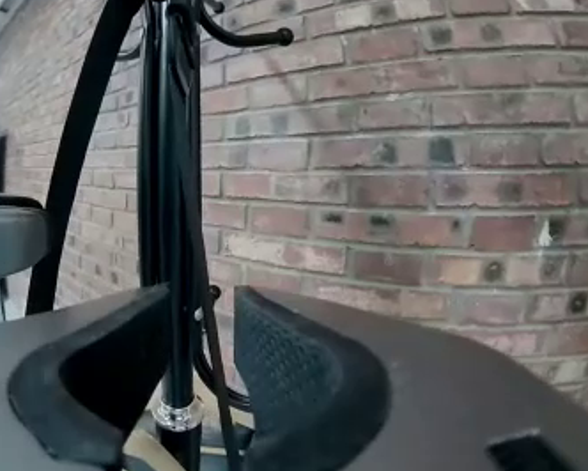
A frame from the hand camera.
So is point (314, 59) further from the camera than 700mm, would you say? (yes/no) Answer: no
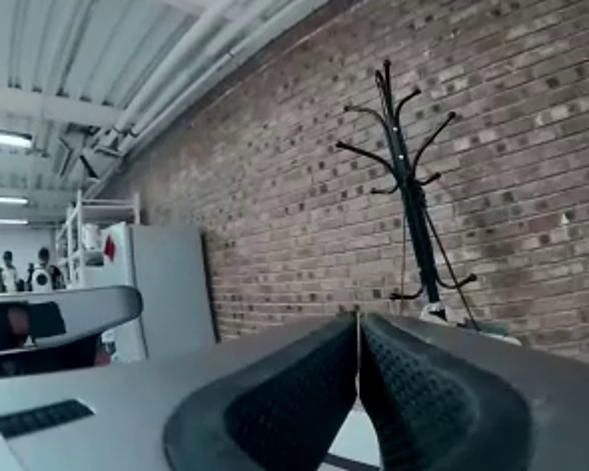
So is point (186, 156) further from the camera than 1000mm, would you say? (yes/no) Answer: yes
